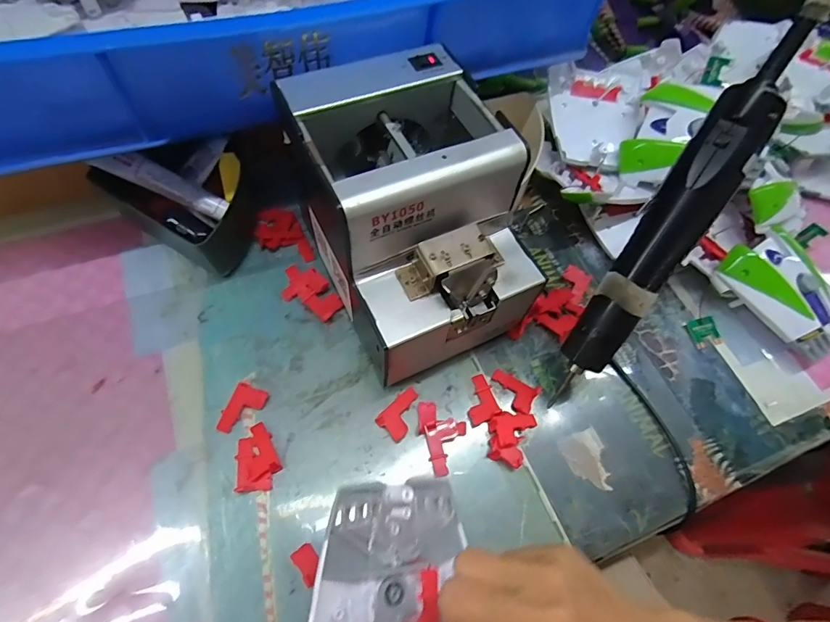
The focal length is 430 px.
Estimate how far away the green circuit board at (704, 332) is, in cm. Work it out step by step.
Edge pixels: (691, 320), (705, 347)
Actual span ≈ 2.7 cm
Apparent span = √((705 - 691)² + (347 - 320)²) = 30 px
Distance = focal length × actual span / apparent span = 430 × 2.7 / 30 = 38.7 cm
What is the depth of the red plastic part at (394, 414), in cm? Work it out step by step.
Edge pixels: (414, 390), (379, 426)
Actual span ≈ 3.9 cm
Apparent span = √((414 - 379)² + (426 - 390)²) = 50 px
Distance = focal length × actual span / apparent span = 430 × 3.9 / 50 = 33.5 cm
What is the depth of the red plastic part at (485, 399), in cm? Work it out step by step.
Edge pixels: (479, 374), (479, 425)
Actual span ≈ 4.0 cm
Apparent span = 425 - 374 = 51 px
Distance = focal length × actual span / apparent span = 430 × 4.0 / 51 = 33.7 cm
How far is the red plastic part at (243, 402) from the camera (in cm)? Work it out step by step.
Edge pixels: (251, 384), (222, 432)
Actual span ≈ 4.1 cm
Apparent span = √((251 - 222)² + (432 - 384)²) = 56 px
Distance = focal length × actual span / apparent span = 430 × 4.1 / 56 = 31.5 cm
